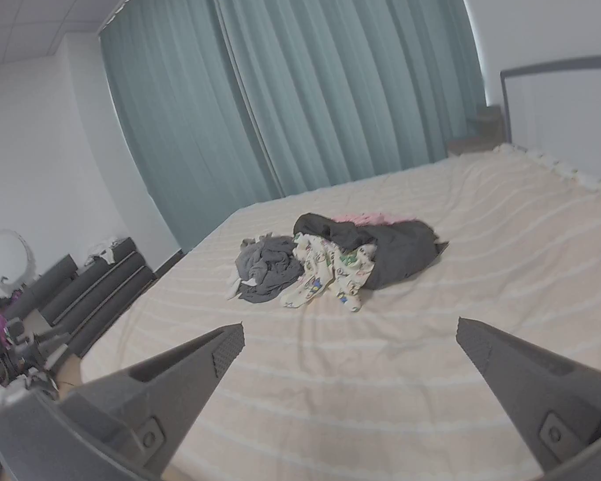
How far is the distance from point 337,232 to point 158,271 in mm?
2529

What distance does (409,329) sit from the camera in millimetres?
401

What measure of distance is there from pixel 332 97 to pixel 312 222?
108.5 cm

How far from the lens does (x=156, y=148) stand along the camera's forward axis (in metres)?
2.083

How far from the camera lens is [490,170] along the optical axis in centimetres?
60.3

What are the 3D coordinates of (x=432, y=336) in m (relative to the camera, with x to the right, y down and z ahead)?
(0.234, 0.184, 0.361)

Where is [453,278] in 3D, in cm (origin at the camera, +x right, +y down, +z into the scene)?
(33.8, 9.5, 43.9)

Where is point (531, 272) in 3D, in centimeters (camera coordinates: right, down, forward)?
(45.9, 8.2, 31.9)

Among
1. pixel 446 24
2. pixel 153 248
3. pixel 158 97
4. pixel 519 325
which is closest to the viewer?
pixel 519 325

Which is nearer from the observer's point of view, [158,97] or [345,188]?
[345,188]

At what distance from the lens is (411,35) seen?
0.976m

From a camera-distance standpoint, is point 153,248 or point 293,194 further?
point 153,248

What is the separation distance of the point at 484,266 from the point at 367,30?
5.021ft

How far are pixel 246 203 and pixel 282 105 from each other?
3.023ft

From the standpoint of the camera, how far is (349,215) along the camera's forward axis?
928 mm

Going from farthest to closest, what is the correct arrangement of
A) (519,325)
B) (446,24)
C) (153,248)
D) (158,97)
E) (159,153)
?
(153,248), (159,153), (158,97), (446,24), (519,325)

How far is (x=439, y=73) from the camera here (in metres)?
1.063

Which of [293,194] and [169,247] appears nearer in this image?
[293,194]

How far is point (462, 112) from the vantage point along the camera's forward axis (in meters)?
1.162

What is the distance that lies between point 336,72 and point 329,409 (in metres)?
1.671

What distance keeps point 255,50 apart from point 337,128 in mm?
847

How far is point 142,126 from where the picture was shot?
1991mm

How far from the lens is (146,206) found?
2.382 metres
